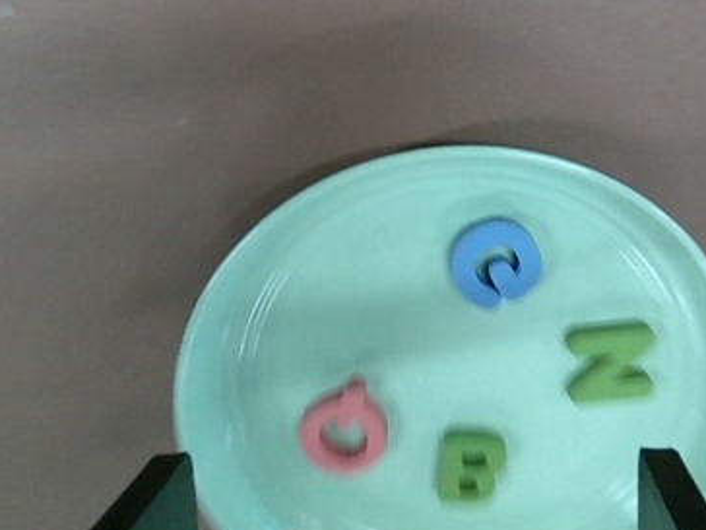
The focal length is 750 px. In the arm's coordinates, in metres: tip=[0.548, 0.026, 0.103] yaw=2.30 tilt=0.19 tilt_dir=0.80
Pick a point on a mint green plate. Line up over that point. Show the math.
Mint green plate: at (338, 292)
Where the gripper would land: (427, 269)
Error right in the picture ~ -0.031 m
Error up in the picture ~ -0.008 m
Picture right, in the arm's axes = (cos(yaw), sin(yaw)) = (cos(2.30), sin(2.30)) = (-0.666, 0.746)
Picture up, in the arm's axes = (-sin(yaw), cos(yaw)) = (-0.746, -0.666)
Move = error right * picture right + error up * picture up = -0.031 * (-0.666, 0.746) + (-0.008) * (-0.746, -0.666) = (0.027, -0.018) m
Target = tip + move = (0.548, 0.026) + (0.027, -0.018) = (0.575, 0.008) m
Distance to move = sqrt(0.027**2 + (-0.018)**2) = 0.032 m
Already lined up (within 0.02 m)? 0.032 >= 0.02, so no
